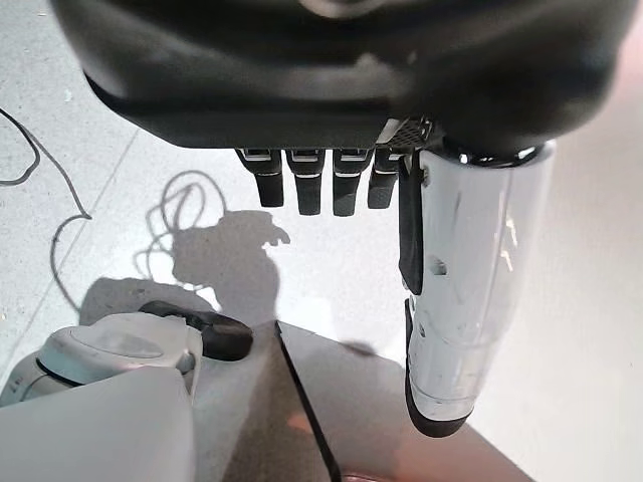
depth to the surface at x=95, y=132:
50.1 cm
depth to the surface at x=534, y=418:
72.0 cm
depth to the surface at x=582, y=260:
80.4 cm
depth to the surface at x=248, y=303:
54.8 cm
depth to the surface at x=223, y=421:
51.9 cm
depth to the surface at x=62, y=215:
47.6 cm
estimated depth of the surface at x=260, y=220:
56.6 cm
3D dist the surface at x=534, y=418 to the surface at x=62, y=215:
98.4 cm
